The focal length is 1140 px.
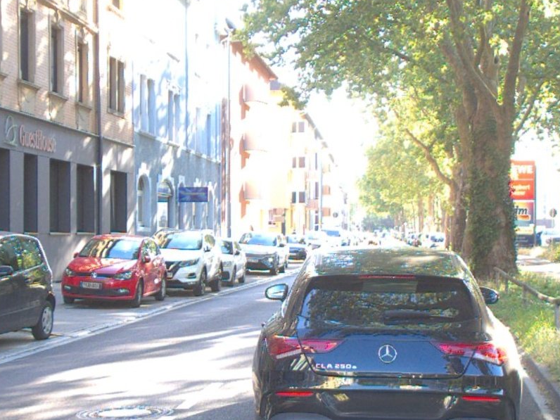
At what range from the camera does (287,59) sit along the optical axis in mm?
42798

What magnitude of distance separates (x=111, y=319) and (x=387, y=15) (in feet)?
65.1

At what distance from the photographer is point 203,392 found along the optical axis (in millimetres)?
10985

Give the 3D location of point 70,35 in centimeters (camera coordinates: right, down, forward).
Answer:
(-619, -490, 3332)

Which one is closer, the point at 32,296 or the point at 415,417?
the point at 415,417

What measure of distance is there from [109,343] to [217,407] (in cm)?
647

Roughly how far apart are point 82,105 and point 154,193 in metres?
9.86

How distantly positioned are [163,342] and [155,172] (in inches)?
1111

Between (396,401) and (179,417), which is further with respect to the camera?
(179,417)

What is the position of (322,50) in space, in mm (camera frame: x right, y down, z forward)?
(1464, -5279, 39746)

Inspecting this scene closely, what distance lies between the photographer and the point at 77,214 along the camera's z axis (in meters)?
35.4

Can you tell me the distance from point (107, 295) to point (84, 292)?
0.59 metres

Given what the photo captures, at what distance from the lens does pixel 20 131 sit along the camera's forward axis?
1129 inches

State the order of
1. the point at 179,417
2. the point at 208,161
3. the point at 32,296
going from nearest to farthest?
the point at 179,417, the point at 32,296, the point at 208,161

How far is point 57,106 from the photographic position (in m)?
31.9

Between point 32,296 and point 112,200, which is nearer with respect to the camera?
point 32,296

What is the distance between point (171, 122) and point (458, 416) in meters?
41.4

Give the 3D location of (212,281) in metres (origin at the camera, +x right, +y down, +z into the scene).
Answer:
(-1.86, 1.86, 31.08)

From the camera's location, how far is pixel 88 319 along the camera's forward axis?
2039 centimetres

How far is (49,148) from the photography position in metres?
31.0

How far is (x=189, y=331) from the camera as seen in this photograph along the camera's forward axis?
17745 mm

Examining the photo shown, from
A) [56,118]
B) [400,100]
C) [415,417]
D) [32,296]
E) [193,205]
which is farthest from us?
[400,100]

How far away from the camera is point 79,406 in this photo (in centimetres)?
1025
